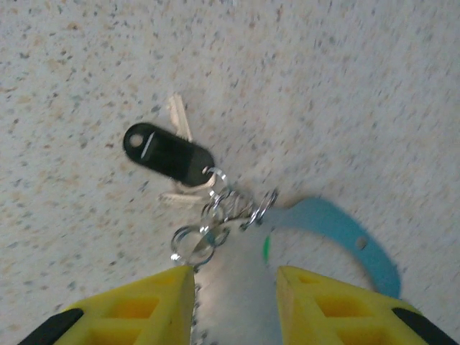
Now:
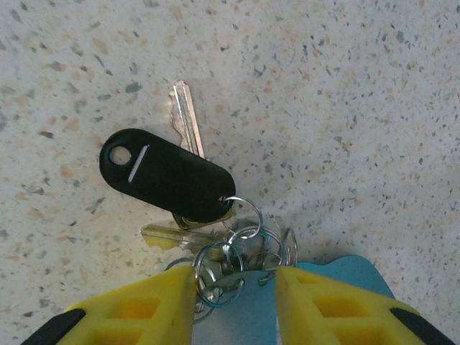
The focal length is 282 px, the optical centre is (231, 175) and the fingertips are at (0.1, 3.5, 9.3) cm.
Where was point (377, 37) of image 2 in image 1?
[314, 44]
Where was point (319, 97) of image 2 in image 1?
[280, 93]
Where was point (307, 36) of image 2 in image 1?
[263, 54]
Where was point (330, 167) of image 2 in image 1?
[300, 140]
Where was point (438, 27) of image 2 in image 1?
[360, 28]
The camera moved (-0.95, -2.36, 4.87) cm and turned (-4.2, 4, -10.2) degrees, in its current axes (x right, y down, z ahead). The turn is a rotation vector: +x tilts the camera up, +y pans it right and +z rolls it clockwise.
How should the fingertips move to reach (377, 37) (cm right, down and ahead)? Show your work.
Same point in image 1: (314, 44)
Lens distortion: small
Without the rotation = (314, 44) rotated by (4.2, -4, 10.2) degrees = (319, 37)
Shift in x = 319 - 377 = -58 px
Pixels from centre = 319 - 231 = 88 px
Depth = (focal length * move right - pixels from centre * move ahead) / shift = (282 * (-0.95) - 88 * 4.87) / (-58) = (-267.9 - 428.56) / (-58) = -696.46 / (-58) = 12.0 cm
Right of the camera = (x - centre x) * depth / focal length = (377 - 231) * 12.0 / 282 = 6.2 cm
Down from the camera = (y - centre y) * depth / focal length = (37 - 175) * 12.0 / 282 = -5.9 cm
From the fingertips = (right, down, depth) - fingertips = (6.2, -5.9, 12.0) - (0.1, 3.5, 9.3) = (6.1, -9.4, 2.7) cm
Between the fingers? no
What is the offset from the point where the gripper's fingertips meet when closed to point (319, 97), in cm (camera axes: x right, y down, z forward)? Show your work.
Same point in image 1: (280, 93)
Lens distortion: small
Without the rotation = (280, 93) rotated by (4.2, -4, 10.2) degrees = (277, 80)
Shift in x = 277 - 319 = -42 px
Pixels from centre = 277 - 231 = 46 px
Depth = (focal length * move right - pixels from centre * move ahead) / shift = (282 * (-0.95) - 46 * 4.87) / (-42) = (-267.9 - 224.02) / (-42) = -491.92 / (-42) = 11.7 cm
Right of the camera = (x - centre x) * depth / focal length = (319 - 231) * 11.7 / 282 = 3.7 cm
Down from the camera = (y - centre y) * depth / focal length = (97 - 175) * 11.7 / 282 = -3.2 cm
From the fingertips = (right, down, depth) - fingertips = (3.7, -3.2, 11.7) - (0.1, 3.5, 9.3) = (3.6, -6.7, 2.4) cm
Between the fingers? no
